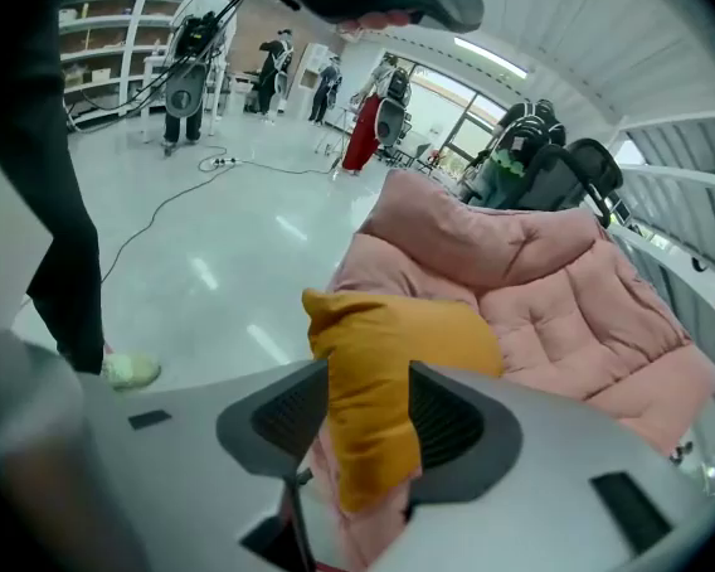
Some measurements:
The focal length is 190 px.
> Pixel (467, 238) is how far from the camera?
1.2 feet.
> Judging from the image, how far is pixel (241, 126) from pixel (356, 131)?
5.3 feet.
> Does pixel (217, 292) or pixel (241, 126) sit farther from the camera?
Pixel (241, 126).
> Distance from camera: which is greater, pixel (232, 117) or pixel (290, 250)?
Pixel (232, 117).
> Estimate how far pixel (467, 238) lies from pixel (394, 97) in the physical scene.
6.3 feet.
> Which is the closer of the two, pixel (356, 131) or pixel (394, 97)?
Pixel (394, 97).
> Not the pixel distance, the real one: how far is pixel (217, 292) from pixel (290, 250)?
1.4 feet.
